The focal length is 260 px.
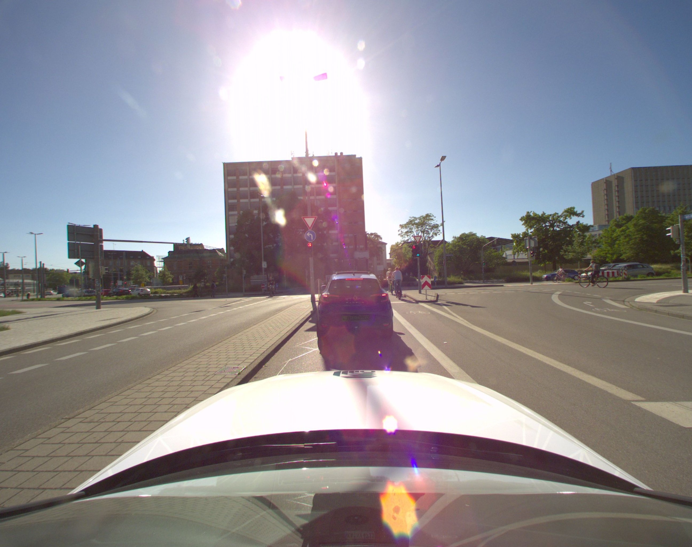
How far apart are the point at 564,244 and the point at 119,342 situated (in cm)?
5362

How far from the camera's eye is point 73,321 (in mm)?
12099

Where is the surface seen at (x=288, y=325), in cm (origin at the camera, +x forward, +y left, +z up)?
(721, 174, -147)

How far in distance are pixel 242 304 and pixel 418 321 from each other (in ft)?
37.8

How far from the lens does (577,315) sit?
8495mm

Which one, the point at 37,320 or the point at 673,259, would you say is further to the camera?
the point at 673,259

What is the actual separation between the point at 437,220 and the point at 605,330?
65.2m

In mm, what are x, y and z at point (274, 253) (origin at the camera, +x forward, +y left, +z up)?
(49320, 14635, 3567)

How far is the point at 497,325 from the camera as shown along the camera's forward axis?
7283 millimetres

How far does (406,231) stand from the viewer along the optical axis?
69.7 m

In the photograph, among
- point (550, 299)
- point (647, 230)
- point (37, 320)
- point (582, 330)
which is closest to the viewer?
point (582, 330)

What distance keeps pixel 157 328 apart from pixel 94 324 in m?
4.36

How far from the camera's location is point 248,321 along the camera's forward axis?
8.80m

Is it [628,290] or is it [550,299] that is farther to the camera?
[628,290]

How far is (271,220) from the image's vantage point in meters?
52.5

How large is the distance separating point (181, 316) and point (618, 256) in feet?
251

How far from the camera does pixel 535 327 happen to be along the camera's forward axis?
23.1 feet

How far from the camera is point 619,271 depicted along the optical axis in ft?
83.4

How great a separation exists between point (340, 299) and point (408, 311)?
5202 mm

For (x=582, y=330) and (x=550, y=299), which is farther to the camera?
(x=550, y=299)

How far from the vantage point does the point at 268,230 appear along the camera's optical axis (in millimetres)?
53983

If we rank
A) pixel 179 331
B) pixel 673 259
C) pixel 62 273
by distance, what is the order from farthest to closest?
pixel 62 273
pixel 673 259
pixel 179 331

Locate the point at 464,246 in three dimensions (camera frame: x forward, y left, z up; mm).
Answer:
(41783, -18262, 4009)
